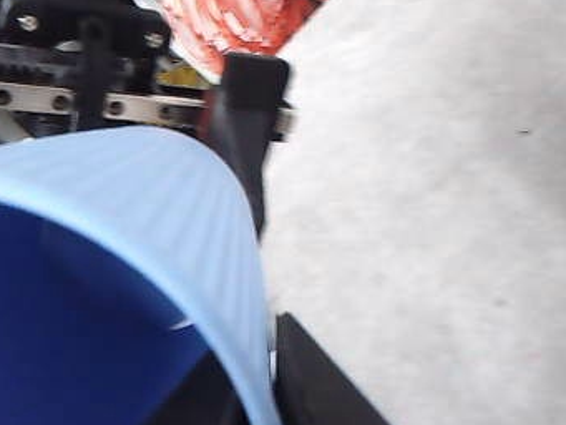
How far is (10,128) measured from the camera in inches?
9.13

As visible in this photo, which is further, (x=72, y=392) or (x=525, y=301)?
(x=525, y=301)

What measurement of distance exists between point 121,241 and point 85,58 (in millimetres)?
172

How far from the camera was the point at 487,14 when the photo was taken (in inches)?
24.77

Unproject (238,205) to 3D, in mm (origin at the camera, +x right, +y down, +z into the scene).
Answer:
(-9, -2, 154)

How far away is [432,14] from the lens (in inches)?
27.12

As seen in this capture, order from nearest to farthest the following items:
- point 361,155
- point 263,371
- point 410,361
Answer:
point 263,371, point 410,361, point 361,155

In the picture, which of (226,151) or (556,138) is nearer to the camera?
(226,151)

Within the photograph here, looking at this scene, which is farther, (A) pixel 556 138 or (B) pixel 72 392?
(A) pixel 556 138

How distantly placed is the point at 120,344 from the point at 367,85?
54.8cm

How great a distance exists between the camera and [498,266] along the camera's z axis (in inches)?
19.07

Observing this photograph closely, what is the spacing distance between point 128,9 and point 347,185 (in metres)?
0.412

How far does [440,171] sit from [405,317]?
0.119m

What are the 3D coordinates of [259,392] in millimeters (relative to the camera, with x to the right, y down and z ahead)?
(-3, 21, 91)

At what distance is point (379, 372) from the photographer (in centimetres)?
50.9

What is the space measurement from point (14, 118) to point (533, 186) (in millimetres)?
363

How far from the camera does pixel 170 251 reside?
8.6 centimetres

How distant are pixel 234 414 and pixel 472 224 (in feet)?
1.463

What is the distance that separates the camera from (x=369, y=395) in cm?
50.5

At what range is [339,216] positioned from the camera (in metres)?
0.626

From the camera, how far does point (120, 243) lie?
3.19 inches

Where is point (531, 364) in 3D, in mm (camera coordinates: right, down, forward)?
(140, 85, 434)

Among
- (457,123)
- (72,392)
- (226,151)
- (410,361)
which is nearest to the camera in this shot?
(72,392)
